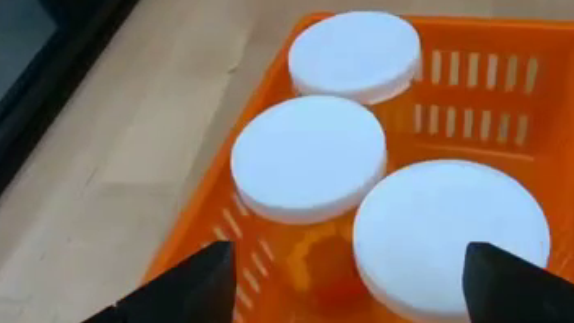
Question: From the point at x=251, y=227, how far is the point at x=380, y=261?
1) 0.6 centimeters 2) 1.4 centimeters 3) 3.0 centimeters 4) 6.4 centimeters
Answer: 4)

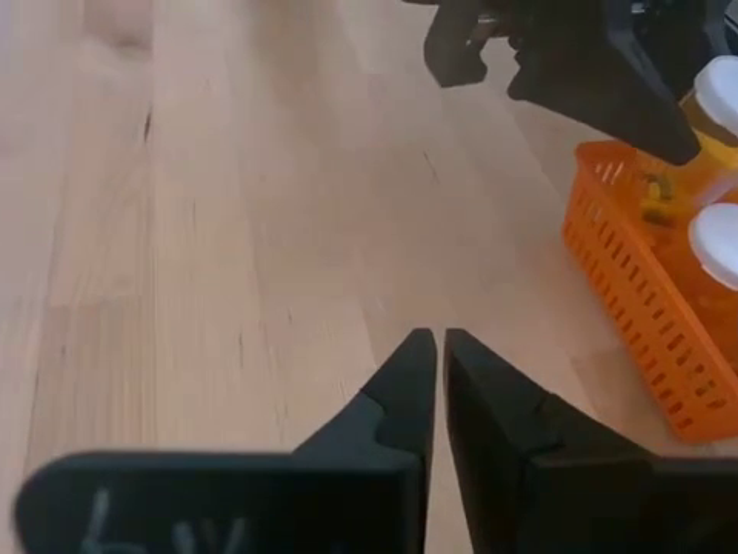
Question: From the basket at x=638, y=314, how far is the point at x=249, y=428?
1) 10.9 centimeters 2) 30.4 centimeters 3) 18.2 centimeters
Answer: 3)

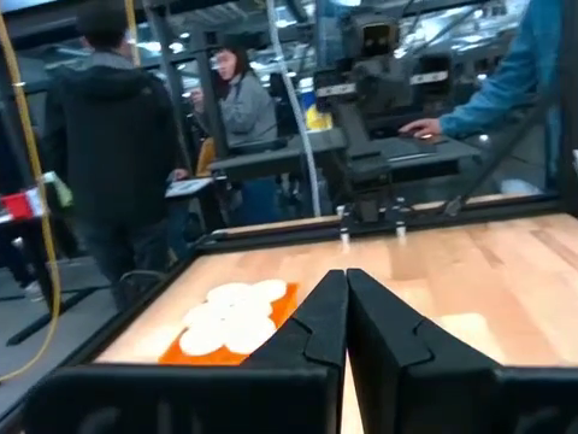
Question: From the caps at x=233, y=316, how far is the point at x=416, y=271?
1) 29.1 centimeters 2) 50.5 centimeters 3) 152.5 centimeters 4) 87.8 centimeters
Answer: 1)

